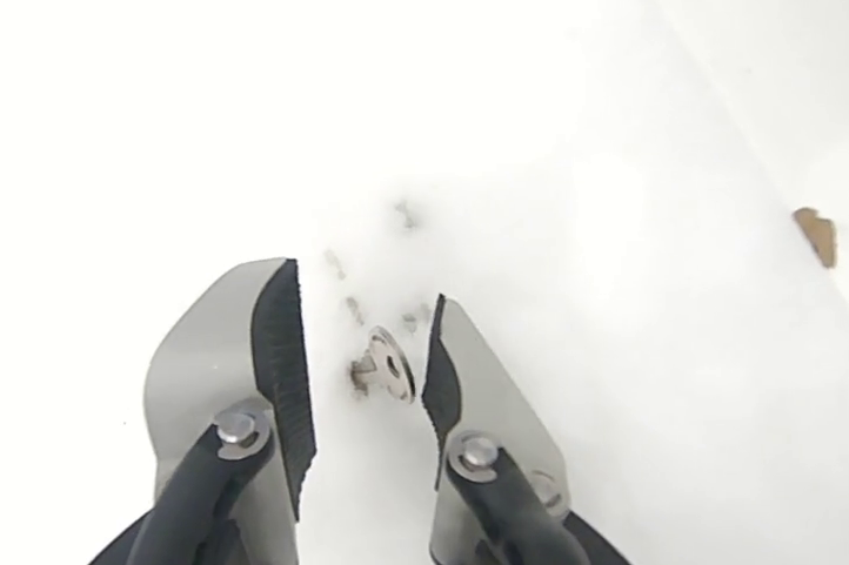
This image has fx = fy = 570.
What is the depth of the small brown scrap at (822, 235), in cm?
13.3
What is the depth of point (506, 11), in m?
0.147
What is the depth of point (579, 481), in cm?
14.3
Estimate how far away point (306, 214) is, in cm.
16.6
